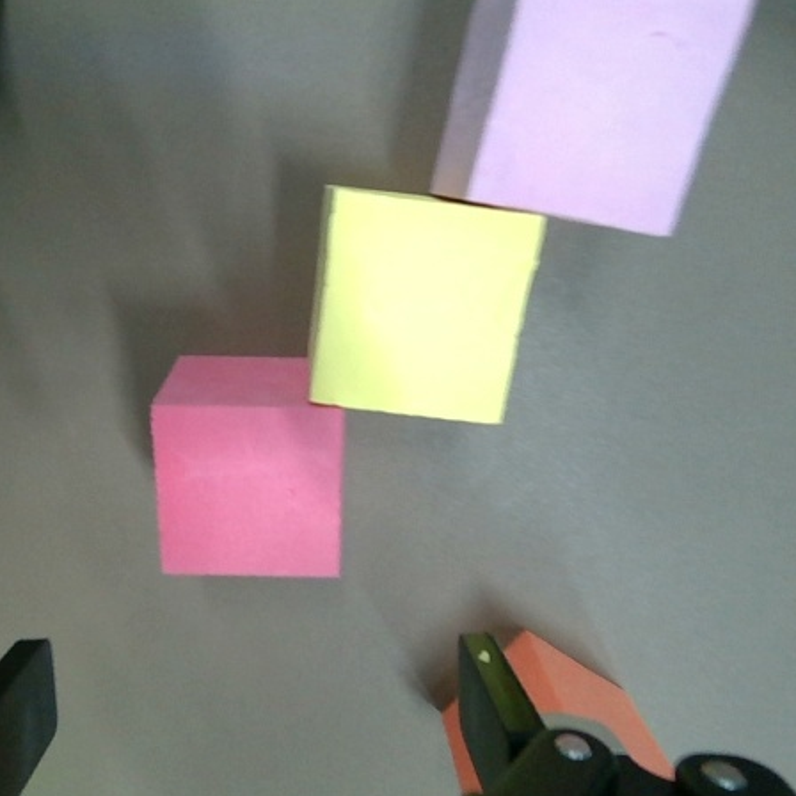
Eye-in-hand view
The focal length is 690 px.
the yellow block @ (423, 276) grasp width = 6.0 cm.
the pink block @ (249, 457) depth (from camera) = 21.3 cm.
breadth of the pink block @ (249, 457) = 5.8 cm.
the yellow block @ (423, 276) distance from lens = 19.6 cm.
